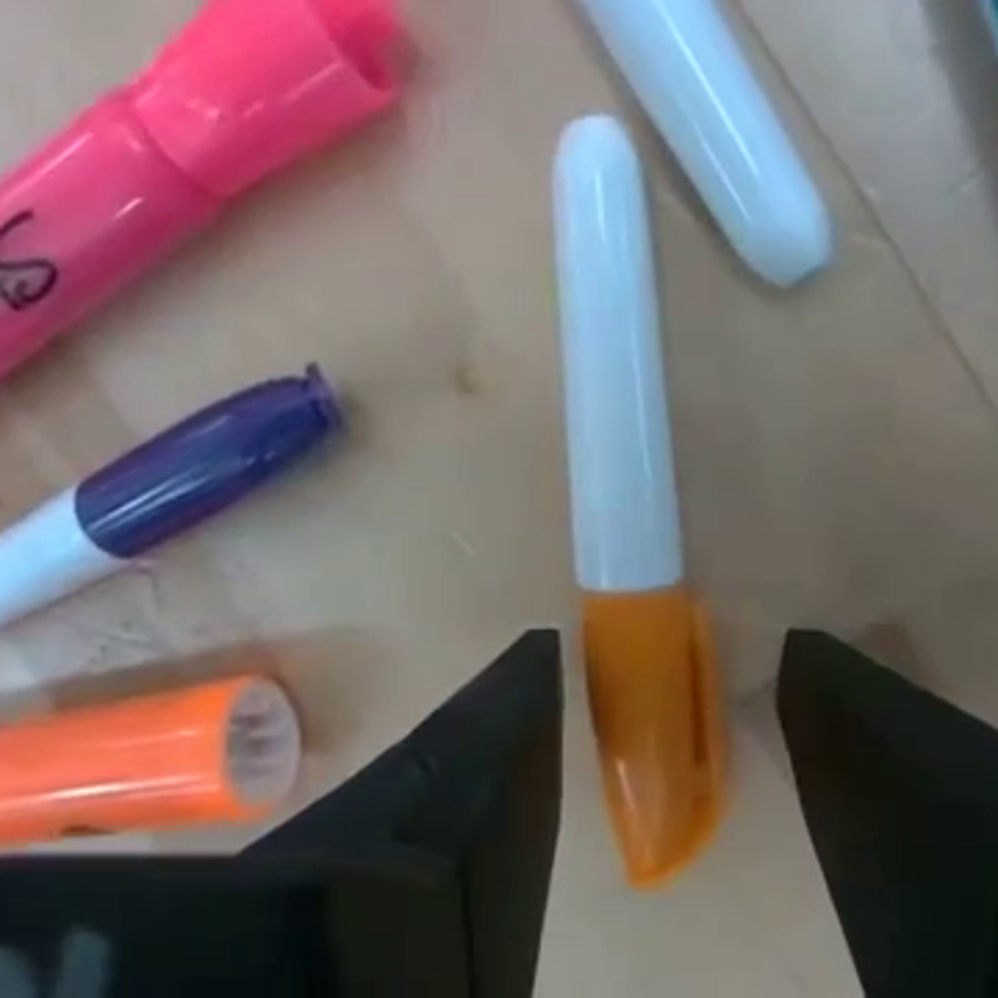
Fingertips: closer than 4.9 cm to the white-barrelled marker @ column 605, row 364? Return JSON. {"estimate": true}
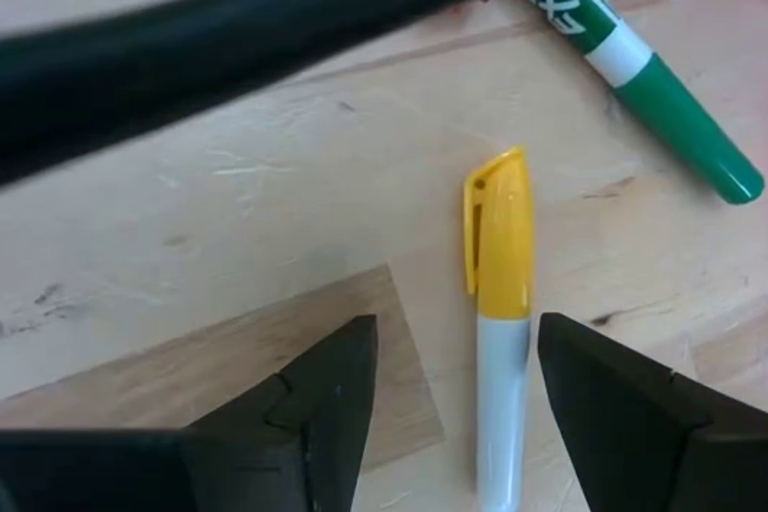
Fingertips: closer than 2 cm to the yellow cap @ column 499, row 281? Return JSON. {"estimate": false}
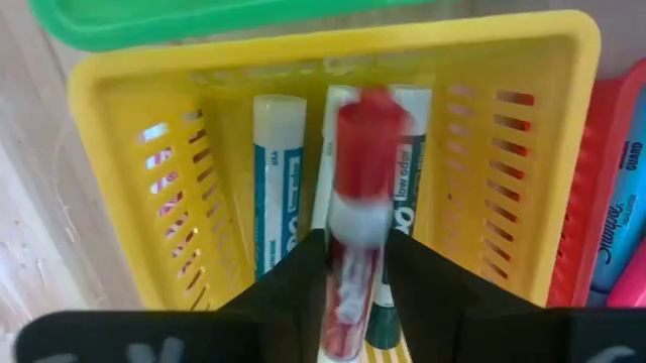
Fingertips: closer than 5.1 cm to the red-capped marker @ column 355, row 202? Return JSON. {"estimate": true}
